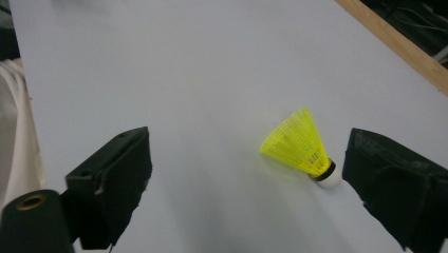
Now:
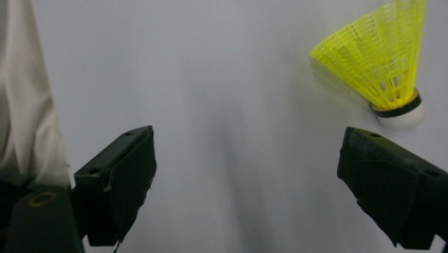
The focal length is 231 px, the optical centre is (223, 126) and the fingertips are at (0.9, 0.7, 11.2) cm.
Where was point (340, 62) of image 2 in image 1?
[279, 152]
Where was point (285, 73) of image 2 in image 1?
[247, 166]
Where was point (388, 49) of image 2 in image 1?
[302, 138]
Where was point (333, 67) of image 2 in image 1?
[276, 156]
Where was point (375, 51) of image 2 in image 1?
[296, 141]
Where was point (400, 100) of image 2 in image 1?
[324, 167]
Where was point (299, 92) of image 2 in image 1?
[258, 175]
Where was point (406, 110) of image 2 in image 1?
[329, 172]
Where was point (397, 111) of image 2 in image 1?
[325, 175]
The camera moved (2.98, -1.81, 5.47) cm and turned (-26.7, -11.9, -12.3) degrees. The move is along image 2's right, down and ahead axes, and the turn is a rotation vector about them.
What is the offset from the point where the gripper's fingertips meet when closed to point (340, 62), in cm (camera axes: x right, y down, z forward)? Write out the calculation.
Same point in image 1: (279, 152)
Lens distortion: small
Without the rotation = (279, 152) rotated by (26.7, 11.9, 12.3) degrees = (343, 58)
Shift in y = 58 − 62 = -4 px, too small to triangulate
Estimated depth ≈ 15.7 cm
Right of the camera = (x − centre x) × depth ÷ focal length = (340 − 223) × 15.7 ÷ 231 = 8.0 cm
Down from the camera = (y − centre y) × depth ÷ focal length = (62 − 126) × 15.7 ÷ 231 = -4.3 cm
Offset = (right, down, depth) − fingertips = (8.0, -4.3, 15.7) − (0.9, 0.7, 11.2) = (7.1, -5.0, 4.5) cm
Is that point where the fingertips would close? no
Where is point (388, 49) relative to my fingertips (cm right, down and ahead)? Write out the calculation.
Same point in image 1: (302, 138)
Lens distortion: small, but the parallax is too slight for a reliable depth
Estimated depth ≈ 14.4 cm
Right of the camera ≈ 10.4 cm
Down from the camera ≈ -4.9 cm
Offset = (right, down, depth) − fingertips = (10.4, -4.9, 14.4) − (0.9, 0.7, 11.2) = (9.5, -5.6, 3.2) cm
Is that point where the fingertips would close? no
